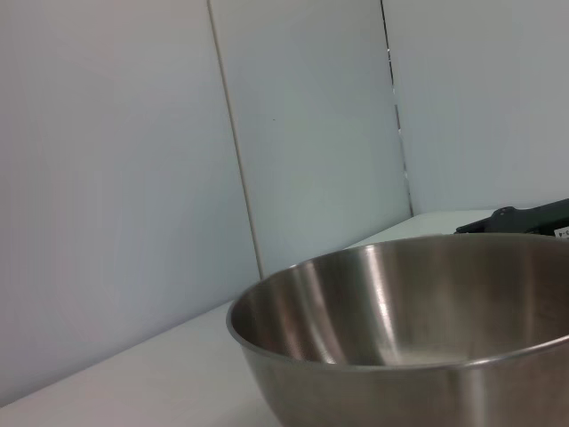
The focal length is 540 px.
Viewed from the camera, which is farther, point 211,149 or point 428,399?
point 211,149

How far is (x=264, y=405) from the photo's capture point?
0.39m

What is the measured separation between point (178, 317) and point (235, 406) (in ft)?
0.78

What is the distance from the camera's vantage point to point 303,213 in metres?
0.77

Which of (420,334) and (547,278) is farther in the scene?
(420,334)

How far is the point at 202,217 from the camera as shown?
0.65m

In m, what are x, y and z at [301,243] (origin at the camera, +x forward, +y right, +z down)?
(0.767, 0.033, 0.039)

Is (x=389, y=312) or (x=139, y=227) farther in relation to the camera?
(x=139, y=227)

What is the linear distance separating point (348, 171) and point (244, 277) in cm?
26.2

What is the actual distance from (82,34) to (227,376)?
1.188ft

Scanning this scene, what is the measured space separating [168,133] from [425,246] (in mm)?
339

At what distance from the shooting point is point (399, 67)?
3.016ft

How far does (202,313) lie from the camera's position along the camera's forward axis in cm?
64.3

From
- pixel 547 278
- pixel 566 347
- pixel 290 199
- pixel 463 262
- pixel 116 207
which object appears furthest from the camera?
pixel 290 199

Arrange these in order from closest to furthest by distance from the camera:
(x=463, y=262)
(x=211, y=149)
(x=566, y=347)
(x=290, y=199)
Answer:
(x=566, y=347) < (x=463, y=262) < (x=211, y=149) < (x=290, y=199)

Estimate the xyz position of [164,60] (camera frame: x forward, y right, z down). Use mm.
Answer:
(610, -128, -174)

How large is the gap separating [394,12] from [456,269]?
25.33 inches

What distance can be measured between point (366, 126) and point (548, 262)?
0.57 m

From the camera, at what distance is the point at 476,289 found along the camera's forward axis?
369 mm

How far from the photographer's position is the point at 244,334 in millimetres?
306

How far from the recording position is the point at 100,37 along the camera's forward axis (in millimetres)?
558

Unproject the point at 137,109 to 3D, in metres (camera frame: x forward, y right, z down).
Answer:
(0.586, -0.152, -0.114)

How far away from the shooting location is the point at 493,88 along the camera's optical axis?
809mm
